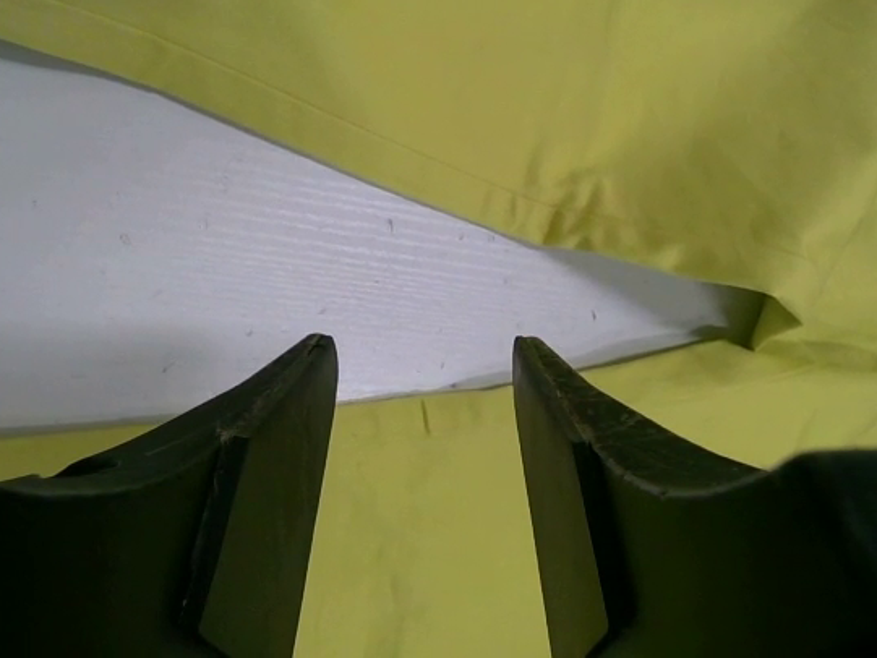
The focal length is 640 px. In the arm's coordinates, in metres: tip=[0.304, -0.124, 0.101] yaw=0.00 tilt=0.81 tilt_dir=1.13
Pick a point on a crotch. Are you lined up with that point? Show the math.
Crotch: at (757, 313)
Where the gripper would land if lowered straight down: (326, 283)
Error right in the image ≈ 0.227 m
Error up in the image ≈ -0.035 m
Image right, in the arm's axes = (cos(yaw), sin(yaw)) = (cos(0.00), sin(0.00)) = (1.000, 0.000)
Image up, in the arm's axes = (-sin(yaw), cos(yaw)) = (0.000, 1.000)
Move = error right × image right + error up × image up = 0.227 × (1.000, 0.000) + (-0.035) × (0.000, 1.000) = (0.227, -0.035) m
Target = tip + move = (0.304, -0.124) + (0.227, -0.035) = (0.531, -0.159) m
Length of the move = √(0.227² + (-0.035)²) = 0.230 m
Lined up (within 0.02 m)? 0.230 ≥ 0.02, so no
